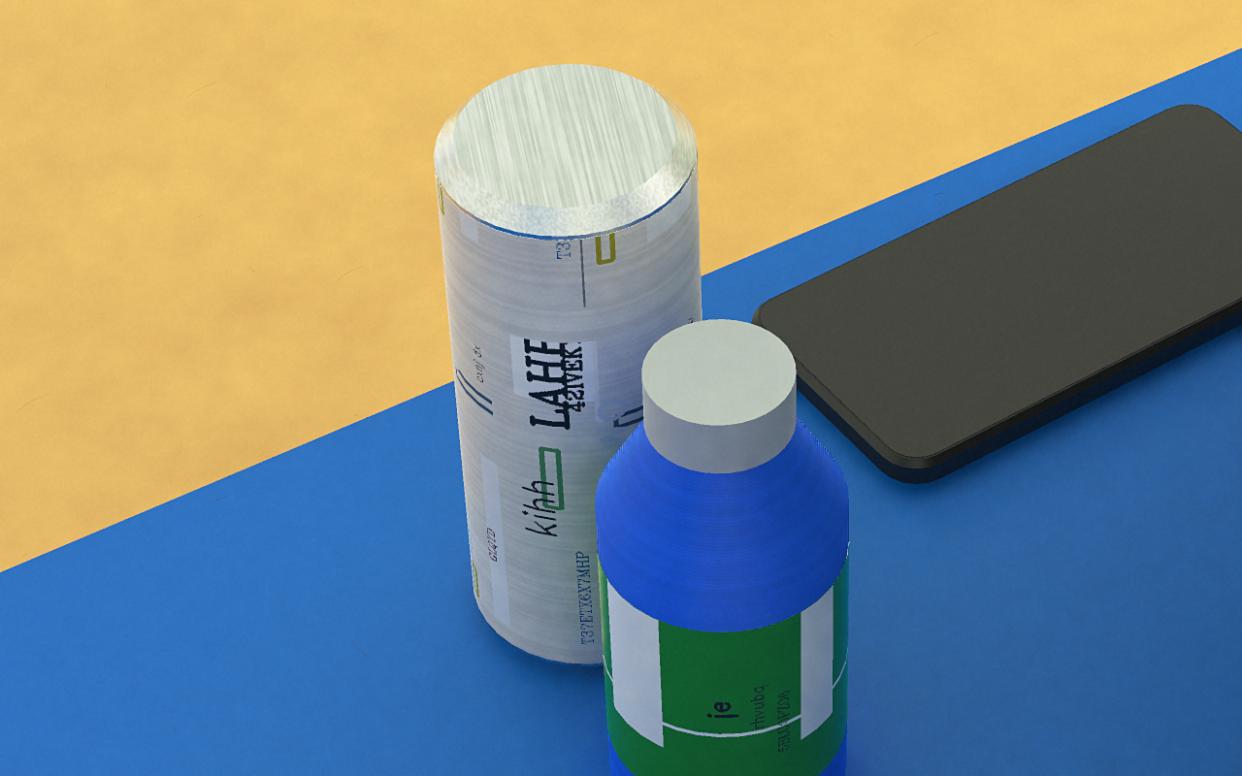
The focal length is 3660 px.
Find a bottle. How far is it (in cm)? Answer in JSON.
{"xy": [724, 568], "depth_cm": 71.5}
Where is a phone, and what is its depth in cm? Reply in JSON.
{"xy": [1026, 298], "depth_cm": 88.1}
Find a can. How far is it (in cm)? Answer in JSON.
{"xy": [558, 322], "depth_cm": 73.5}
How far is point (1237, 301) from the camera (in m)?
0.88
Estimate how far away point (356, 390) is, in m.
1.79
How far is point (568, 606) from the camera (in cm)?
79.2
